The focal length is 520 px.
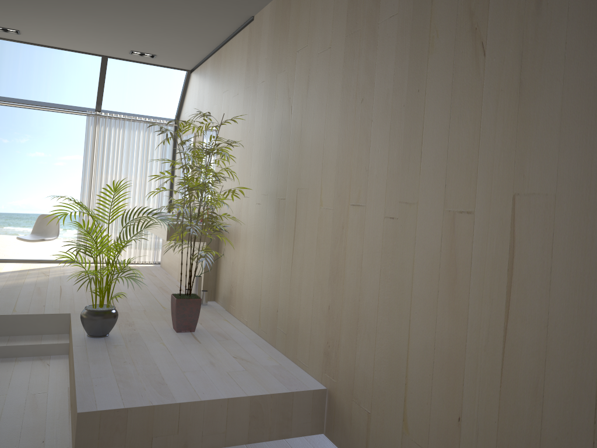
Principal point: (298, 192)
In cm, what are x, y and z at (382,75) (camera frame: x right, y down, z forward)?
(44, -62, 274)

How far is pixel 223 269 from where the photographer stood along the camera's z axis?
5.07 m

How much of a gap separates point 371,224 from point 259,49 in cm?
245

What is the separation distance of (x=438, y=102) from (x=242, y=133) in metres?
2.79

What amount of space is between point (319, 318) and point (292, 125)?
1.41 meters

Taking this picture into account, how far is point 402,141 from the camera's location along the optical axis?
253cm

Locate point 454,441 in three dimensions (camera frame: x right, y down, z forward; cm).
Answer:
(63, 100, 207)

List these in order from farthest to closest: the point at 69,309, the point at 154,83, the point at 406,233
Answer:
the point at 154,83 > the point at 69,309 > the point at 406,233

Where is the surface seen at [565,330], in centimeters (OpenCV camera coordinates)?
(86, 44, 166)

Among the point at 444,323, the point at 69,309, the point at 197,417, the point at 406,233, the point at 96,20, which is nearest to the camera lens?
the point at 444,323

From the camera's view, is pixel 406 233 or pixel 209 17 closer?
pixel 406 233

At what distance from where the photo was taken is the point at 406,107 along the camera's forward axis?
2.52 metres

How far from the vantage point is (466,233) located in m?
2.09

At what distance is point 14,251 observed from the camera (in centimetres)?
1584

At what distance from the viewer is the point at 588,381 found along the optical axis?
1576 millimetres

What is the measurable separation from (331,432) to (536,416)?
150 cm

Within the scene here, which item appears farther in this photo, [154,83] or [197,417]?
[154,83]

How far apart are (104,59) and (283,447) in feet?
18.0

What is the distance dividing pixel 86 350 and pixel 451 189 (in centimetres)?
260

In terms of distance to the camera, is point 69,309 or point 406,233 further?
point 69,309

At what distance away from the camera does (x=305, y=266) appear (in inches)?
134

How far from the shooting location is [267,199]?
4.12m

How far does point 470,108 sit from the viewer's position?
2122mm
